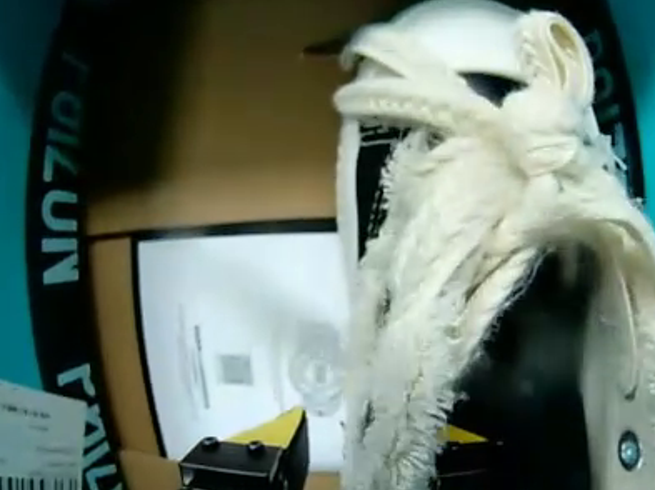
the point at (650, 192) depth (from camera): 0.09 m
camera-to-point at (64, 259) distance: 0.13 m
the point at (375, 42)–the printed sheet located at (242, 342) distance: 0.12 m
true distance the point at (122, 324) to the point at (650, 192): 0.24 m
